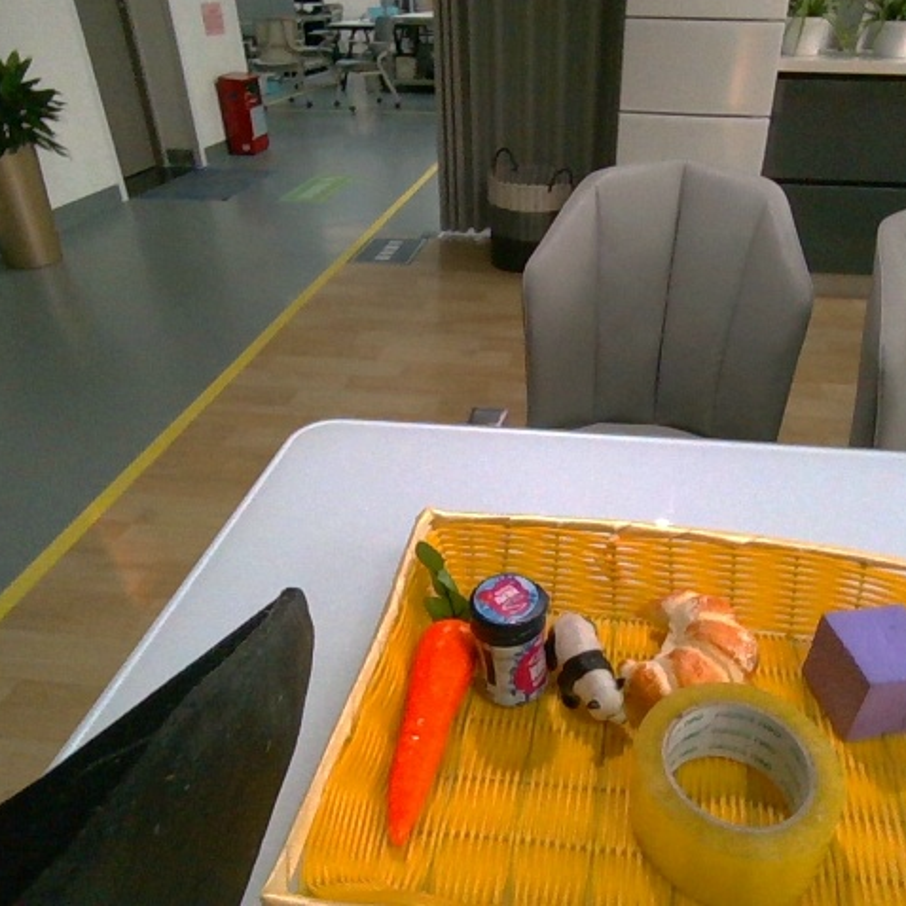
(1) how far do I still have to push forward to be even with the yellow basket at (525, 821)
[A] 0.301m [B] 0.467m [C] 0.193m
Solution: [C]
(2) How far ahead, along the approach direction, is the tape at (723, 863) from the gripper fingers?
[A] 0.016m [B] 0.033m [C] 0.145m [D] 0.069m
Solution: [C]
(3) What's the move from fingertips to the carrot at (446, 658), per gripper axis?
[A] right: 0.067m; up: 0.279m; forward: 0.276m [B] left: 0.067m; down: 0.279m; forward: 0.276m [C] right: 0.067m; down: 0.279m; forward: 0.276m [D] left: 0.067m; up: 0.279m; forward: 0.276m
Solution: [B]
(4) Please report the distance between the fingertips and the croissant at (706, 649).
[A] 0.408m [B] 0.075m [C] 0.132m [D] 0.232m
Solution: [A]
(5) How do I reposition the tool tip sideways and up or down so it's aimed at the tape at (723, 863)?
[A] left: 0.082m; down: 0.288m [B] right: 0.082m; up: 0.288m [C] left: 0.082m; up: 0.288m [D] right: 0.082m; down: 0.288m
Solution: [D]
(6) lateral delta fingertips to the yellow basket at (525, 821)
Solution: Left: 0.016m
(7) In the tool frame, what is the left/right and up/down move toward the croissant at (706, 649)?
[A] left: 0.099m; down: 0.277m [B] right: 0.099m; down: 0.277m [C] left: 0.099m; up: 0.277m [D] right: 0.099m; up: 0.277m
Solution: [B]
